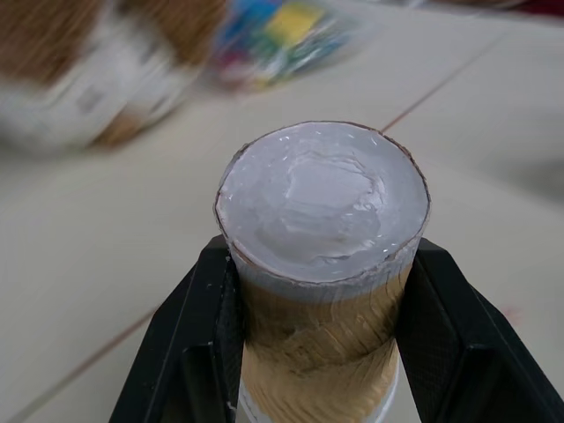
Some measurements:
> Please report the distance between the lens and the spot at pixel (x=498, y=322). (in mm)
Estimated at 62 mm.
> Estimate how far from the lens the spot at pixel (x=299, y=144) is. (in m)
It's 0.083 m away.
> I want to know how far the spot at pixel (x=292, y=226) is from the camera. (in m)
I'd estimate 0.069 m.
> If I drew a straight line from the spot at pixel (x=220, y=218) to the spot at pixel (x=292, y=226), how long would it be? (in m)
I'd say 0.015 m.
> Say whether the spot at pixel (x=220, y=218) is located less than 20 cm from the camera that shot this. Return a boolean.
true
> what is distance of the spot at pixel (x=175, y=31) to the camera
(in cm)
I'd estimate 25.1 cm.
